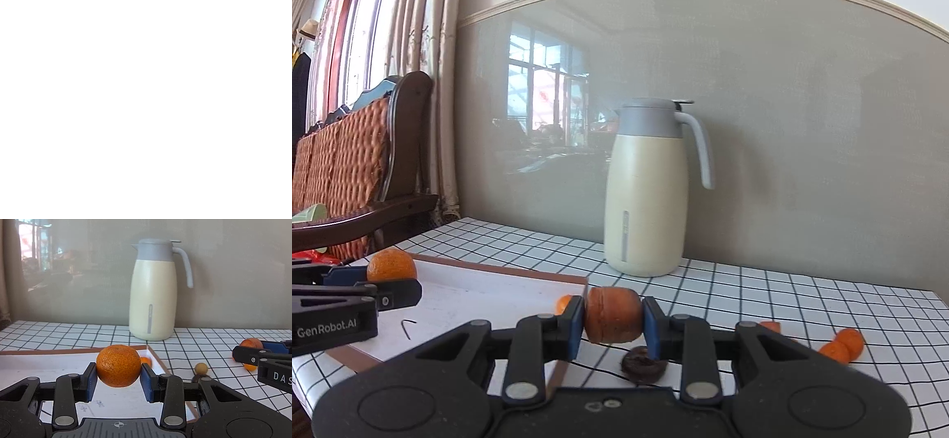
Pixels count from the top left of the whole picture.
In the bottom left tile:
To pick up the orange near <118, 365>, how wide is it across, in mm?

It's about 36 mm across.

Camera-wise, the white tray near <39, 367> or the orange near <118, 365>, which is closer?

That would be the orange.

